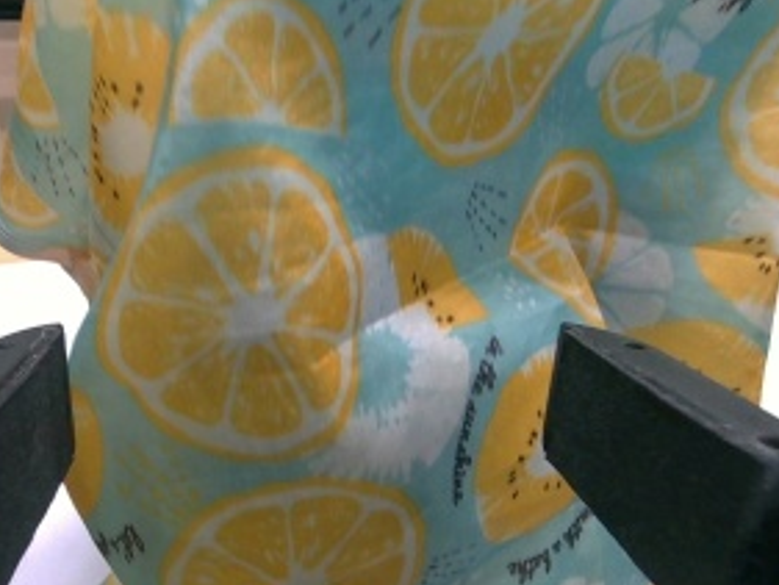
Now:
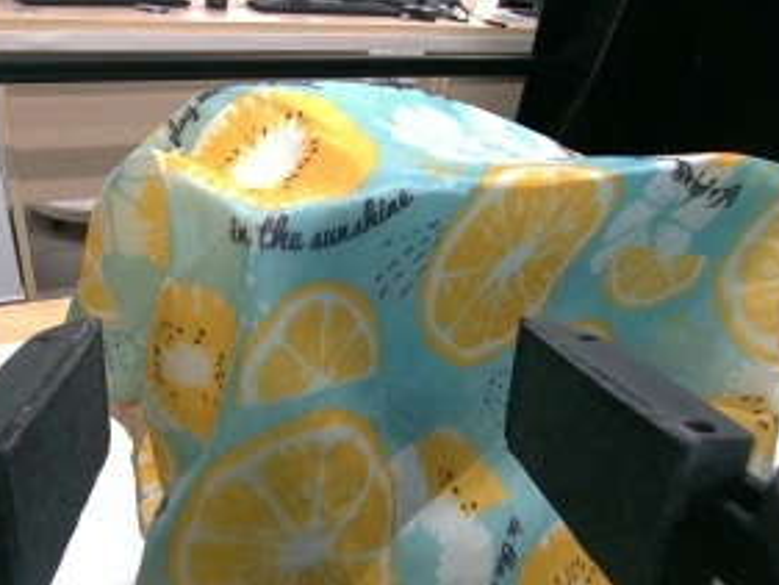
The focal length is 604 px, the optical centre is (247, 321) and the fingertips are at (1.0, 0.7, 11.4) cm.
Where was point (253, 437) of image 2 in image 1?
[189, 163]
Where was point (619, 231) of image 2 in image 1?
[620, 26]
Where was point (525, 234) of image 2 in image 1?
out of view
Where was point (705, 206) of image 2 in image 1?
[717, 9]
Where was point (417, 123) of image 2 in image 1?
out of view
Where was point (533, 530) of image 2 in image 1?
[515, 354]
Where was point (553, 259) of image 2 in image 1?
[545, 47]
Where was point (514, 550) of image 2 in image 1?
[493, 370]
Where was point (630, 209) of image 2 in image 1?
out of view
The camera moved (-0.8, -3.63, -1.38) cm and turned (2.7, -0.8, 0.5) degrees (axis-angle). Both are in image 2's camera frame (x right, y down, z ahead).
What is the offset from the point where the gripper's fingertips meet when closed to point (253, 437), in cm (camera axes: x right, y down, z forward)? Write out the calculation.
Same point in image 1: (189, 163)
Lens distortion: small
Corrected for the turn = (189, 163) rotated by (-2.7, 0.8, -0.5) degrees = (197, 194)
Disparity in y = 194 - 437 = -243 px
Pixels from centre = 194 - 321 = -127 px
Depth = (focal length · move down - pixels from centre · move ahead) / disparity = (604 · (-3.63) - (-127) · (-1.38)) / (-243) = (-2192.52 - 175.26) / (-243) = -2367.78 / (-243) = 9.7 cm
Right of the camera = (x - centre x) · depth / focal length = (253 - 247) · 9.7 / 604 = 0.1 cm
Down from the camera = (y - centre y) · depth / focal length = (437 - 321) · 9.7 / 604 = 1.9 cm
Offset = (right, down, depth) - fingertips = (0.1, 1.9, 9.7) - (1.0, 0.7, 11.4) = (-0.9, 1.2, -1.7) cm
Between the fingers? yes
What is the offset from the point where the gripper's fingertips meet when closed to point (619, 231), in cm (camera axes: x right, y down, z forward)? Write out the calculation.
Same point in image 1: (620, 26)
Lens distortion: small
Corrected for the turn = (620, 26) rotated by (-2.7, 0.8, -0.5) degrees = (621, 55)
Disparity in y = 55 - 231 = -176 px
Pixels from centre = 55 - 321 = -266 px
Depth = (focal length · move down - pixels from centre · move ahead) / disparity = (604 · (-3.63) - (-266) · (-1.38)) / (-176) = (-2192.52 - 367.08) / (-176) = -2559.6 / (-176) = 14.5 cm
Right of the camera = (x - centre x) · depth / focal length = (619 - 247) · 14.5 / 604 = 8.9 cm
Down from the camera = (y - centre y) · depth / focal length = (231 - 321) · 14.5 / 604 = -2.2 cm
Offset = (right, down, depth) - fingertips = (8.9, -2.2, 14.5) - (1.0, 0.7, 11.4) = (7.9, -2.9, 3.1) cm
Between the fingers? no
